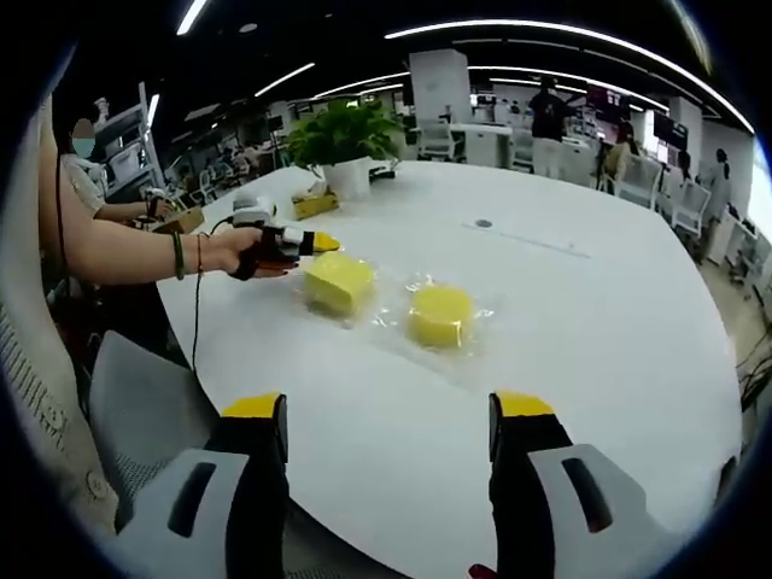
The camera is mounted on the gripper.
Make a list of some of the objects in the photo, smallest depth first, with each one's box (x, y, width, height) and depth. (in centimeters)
1. yellow sponge: [409, 285, 64, 62], 29.8 cm
2. yellow sponge: [305, 252, 69, 64], 36.9 cm
3. green potted plant: [288, 100, 115, 100], 61.4 cm
4. yellow box: [293, 192, 46, 29], 68.9 cm
5. white plant pot: [322, 157, 48, 44], 72.4 cm
6. cardboard box: [154, 206, 51, 28], 87.0 cm
7. white office chair: [561, 144, 35, 44], 201.0 cm
8. white office chair: [510, 130, 24, 42], 233.3 cm
9. white desk: [450, 123, 63, 13], 246.4 cm
10. white office chair: [417, 119, 44, 43], 294.8 cm
11. white office chair: [199, 169, 17, 34], 411.5 cm
12. computer monitor: [268, 116, 15, 17], 424.0 cm

